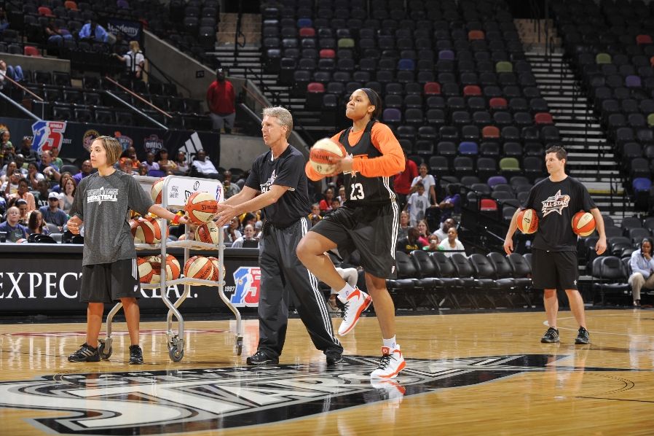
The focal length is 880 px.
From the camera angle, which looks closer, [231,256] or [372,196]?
[372,196]

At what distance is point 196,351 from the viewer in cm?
714

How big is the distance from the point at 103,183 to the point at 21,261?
4.94 meters

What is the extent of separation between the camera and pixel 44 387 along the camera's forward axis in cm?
473

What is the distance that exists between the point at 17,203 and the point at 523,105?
14.2m

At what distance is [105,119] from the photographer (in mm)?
17422

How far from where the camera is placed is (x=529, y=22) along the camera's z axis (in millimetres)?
28688

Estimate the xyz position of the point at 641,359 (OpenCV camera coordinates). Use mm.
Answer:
(2375, 1071, 6641)

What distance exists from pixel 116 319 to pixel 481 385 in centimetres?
710

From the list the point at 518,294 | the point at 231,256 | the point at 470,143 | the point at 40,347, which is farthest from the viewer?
the point at 470,143

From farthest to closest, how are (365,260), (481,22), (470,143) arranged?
(481,22), (470,143), (365,260)

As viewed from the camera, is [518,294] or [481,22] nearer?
[518,294]

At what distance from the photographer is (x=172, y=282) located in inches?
265

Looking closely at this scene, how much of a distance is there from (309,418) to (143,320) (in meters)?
7.47

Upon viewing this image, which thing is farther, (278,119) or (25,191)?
(25,191)

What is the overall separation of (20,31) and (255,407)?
18872 millimetres

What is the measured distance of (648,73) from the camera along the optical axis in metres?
24.2

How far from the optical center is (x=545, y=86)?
24922 millimetres

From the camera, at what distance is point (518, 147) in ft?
67.7

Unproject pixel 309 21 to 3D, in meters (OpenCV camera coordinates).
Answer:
(-0.50, -5.72, 25.61)

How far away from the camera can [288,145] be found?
6484mm

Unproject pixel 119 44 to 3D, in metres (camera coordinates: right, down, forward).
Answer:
(-5.03, -4.20, 21.33)

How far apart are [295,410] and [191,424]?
0.56 m
